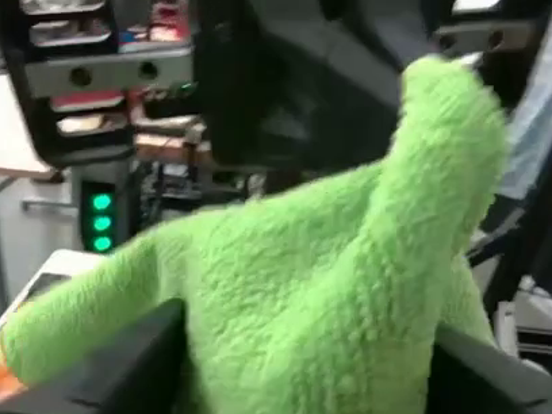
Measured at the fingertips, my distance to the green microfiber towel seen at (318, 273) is 3.2 cm.
